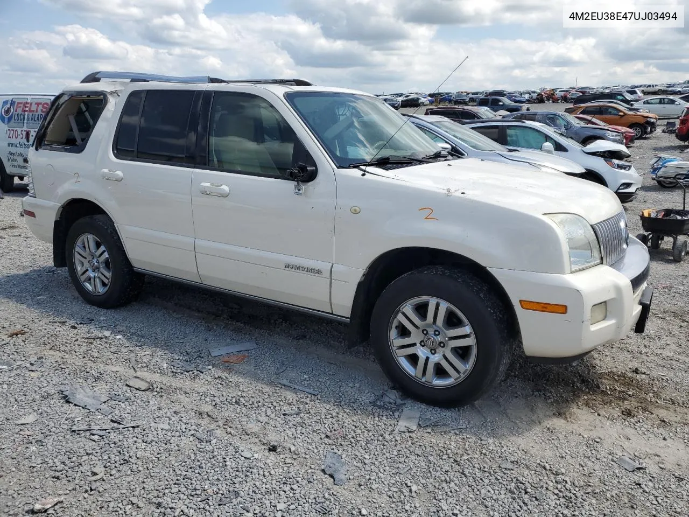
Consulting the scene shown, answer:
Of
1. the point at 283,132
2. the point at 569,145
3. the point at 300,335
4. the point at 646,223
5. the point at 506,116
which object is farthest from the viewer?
the point at 506,116

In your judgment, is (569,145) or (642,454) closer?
(642,454)

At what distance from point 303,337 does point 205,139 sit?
1747 millimetres

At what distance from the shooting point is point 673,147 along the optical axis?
2398 centimetres

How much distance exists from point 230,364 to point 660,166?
10733 millimetres

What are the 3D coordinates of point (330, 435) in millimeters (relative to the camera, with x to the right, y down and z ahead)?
(-79, 1018, 3527)

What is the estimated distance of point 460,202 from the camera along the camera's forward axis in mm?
3584

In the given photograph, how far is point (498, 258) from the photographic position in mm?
3451

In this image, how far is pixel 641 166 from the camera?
18.7 meters

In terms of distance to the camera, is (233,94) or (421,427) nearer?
(421,427)

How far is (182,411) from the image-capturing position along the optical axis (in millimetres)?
3785

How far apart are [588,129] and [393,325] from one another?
18897 mm

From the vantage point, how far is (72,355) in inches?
183

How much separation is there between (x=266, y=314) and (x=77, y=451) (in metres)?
2.42

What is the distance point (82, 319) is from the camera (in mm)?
5414

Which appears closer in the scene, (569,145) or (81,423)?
(81,423)

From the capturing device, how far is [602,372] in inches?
173

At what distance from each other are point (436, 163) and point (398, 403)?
1.72 m

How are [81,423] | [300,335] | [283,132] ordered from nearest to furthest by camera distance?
[81,423] → [283,132] → [300,335]

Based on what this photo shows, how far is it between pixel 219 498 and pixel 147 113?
333cm

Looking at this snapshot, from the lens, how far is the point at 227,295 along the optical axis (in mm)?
6059

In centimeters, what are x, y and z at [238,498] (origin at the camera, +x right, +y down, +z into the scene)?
(-51, 115, 295)

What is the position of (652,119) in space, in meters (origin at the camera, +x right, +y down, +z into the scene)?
(14.49, -6.55, 28.95)
